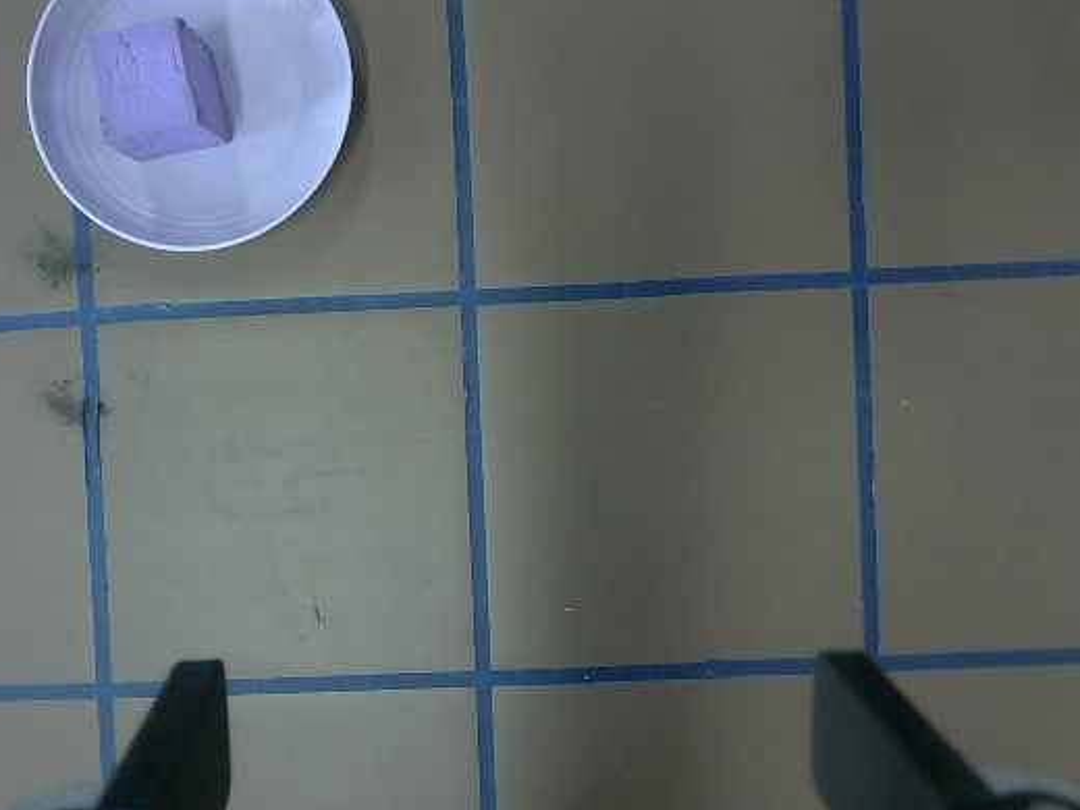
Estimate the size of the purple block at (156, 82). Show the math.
True span ≈ 7.3 cm
Opposite edges: (144, 23), (170, 151)
Span in the image = √((170 − 144)² + (151 − 23)²) = 131 px
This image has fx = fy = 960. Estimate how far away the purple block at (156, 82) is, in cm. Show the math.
Depth = focal length × true span ÷ span in the image = 960 × 7.3 ÷ 131 = 53.5 cm
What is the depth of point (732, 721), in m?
0.594
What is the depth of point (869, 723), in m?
0.126
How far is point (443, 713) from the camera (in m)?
0.601
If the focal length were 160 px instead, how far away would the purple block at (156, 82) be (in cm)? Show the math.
Depth = focal length × true span ÷ span in the image = 160 × 7.3 ÷ 131 = 8.9 cm
